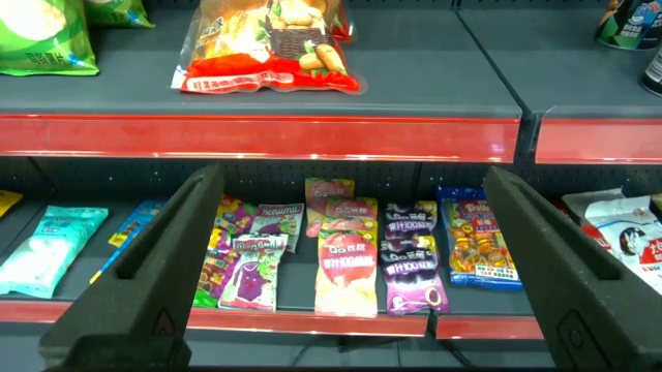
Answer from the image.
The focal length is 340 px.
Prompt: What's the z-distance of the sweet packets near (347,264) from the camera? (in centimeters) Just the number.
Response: 63

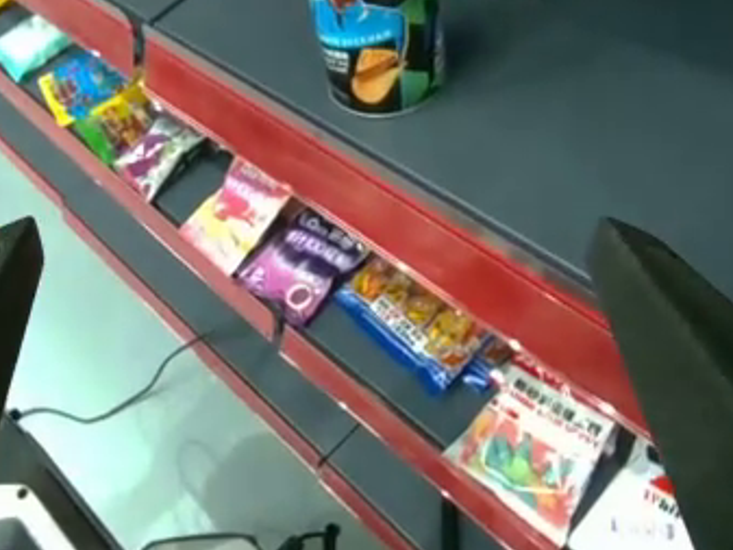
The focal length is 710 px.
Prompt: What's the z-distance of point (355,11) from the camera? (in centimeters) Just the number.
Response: 33

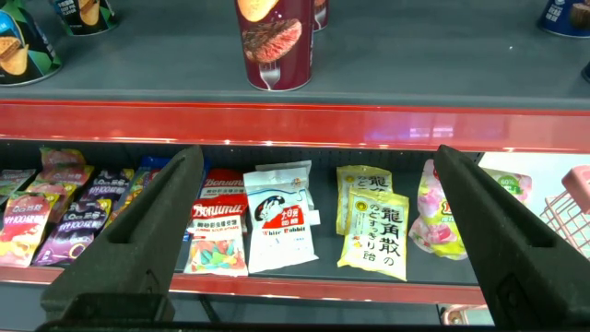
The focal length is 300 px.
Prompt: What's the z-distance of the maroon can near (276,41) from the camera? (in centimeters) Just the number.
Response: 24

